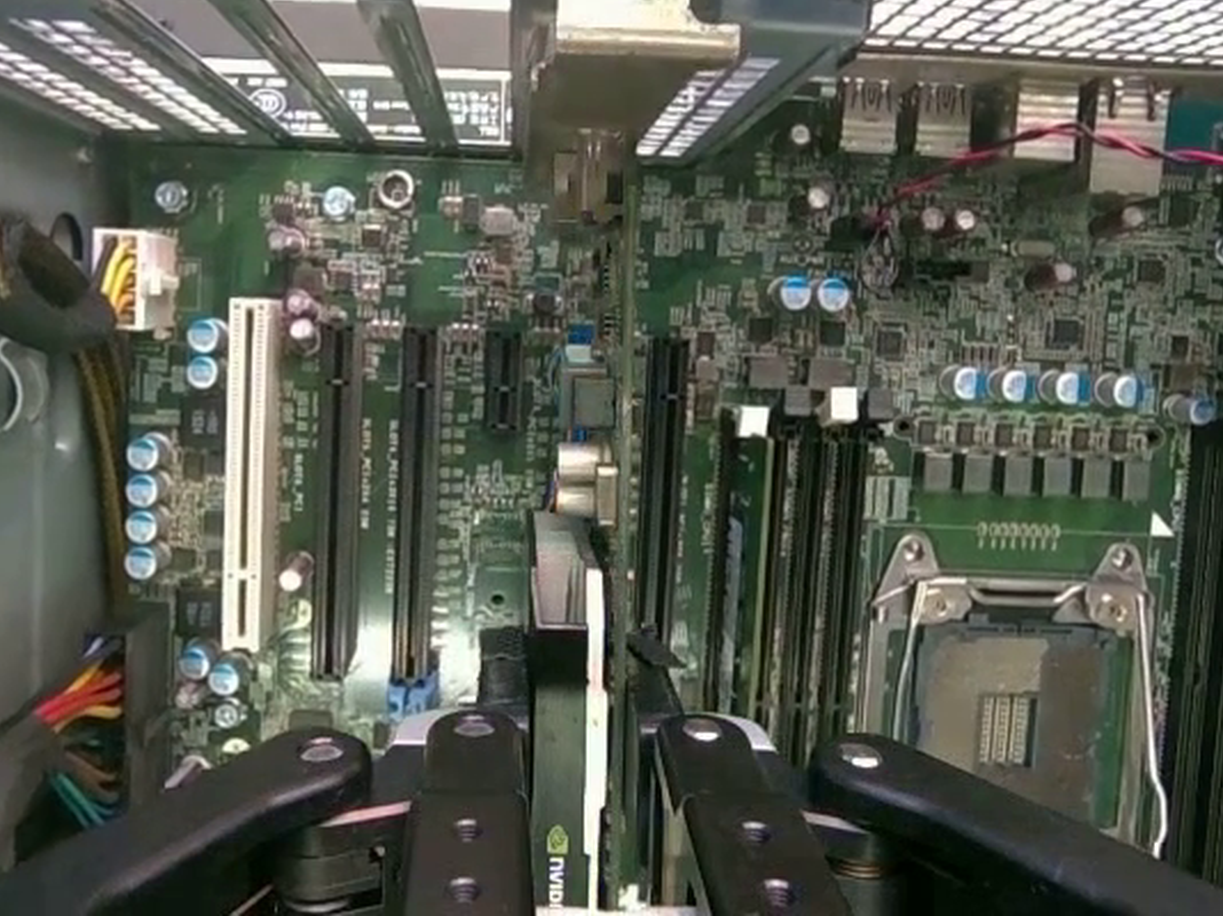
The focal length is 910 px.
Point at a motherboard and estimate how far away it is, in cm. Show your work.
Position in the image: (864, 436)
Edges: (132, 410), (1181, 505)
Size in the image = √((1181 − 132)² + (505 − 410)²) = 1053 px
Real size ≈ 27.3 cm
Distance = focal length × real size / size in the image = 910 × 27.3 / 1053 = 23.6 cm
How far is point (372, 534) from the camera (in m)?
0.230
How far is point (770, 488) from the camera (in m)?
0.208
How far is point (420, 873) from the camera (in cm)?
7.7
